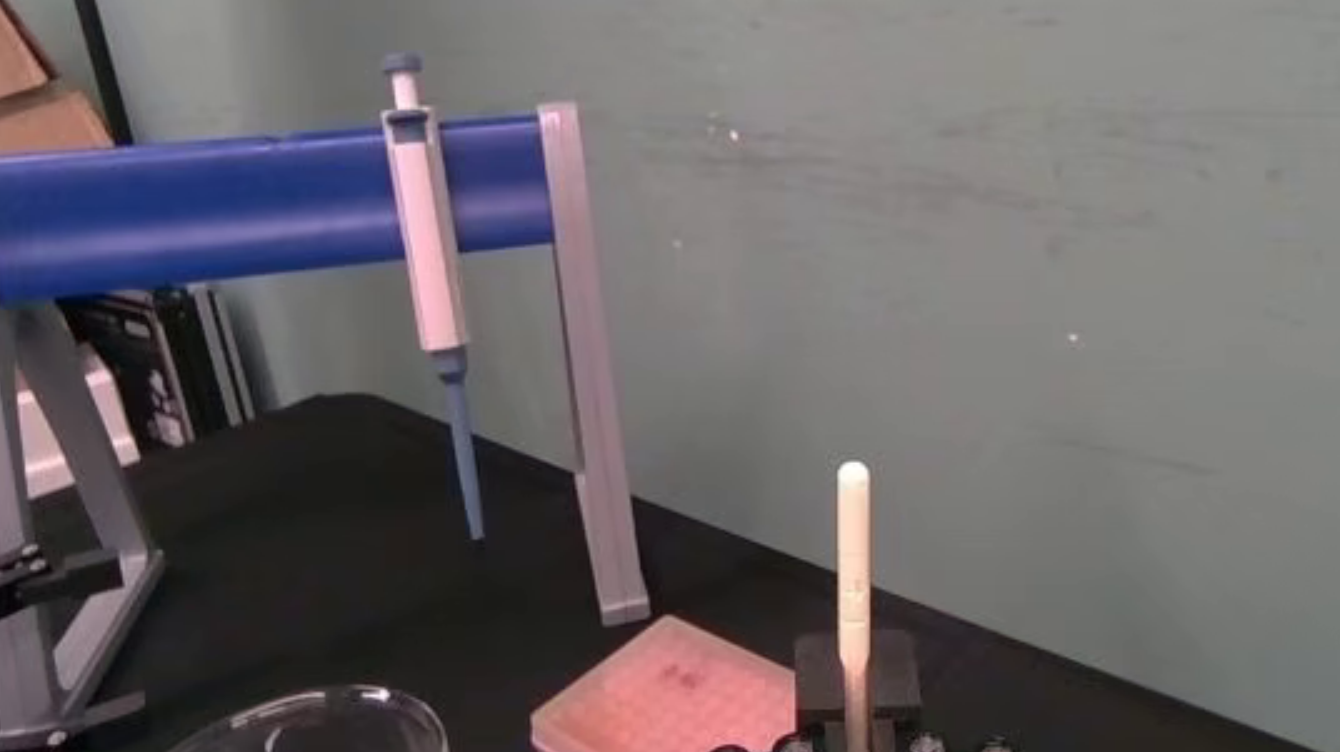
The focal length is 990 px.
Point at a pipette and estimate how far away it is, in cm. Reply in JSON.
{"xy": [411, 126], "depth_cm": 47.3}
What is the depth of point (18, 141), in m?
1.484
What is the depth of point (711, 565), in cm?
59.2
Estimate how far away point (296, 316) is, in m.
1.508
